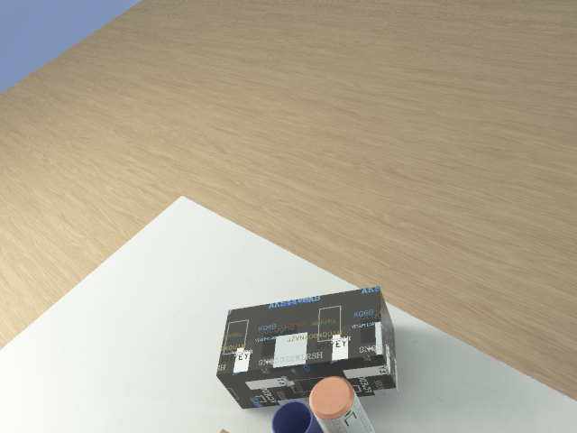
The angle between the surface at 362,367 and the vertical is 0 deg.
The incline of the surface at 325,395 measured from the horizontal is 0 deg.
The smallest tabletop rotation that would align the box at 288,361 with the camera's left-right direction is 5 deg.
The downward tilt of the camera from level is 39 deg.
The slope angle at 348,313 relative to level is 0 deg.
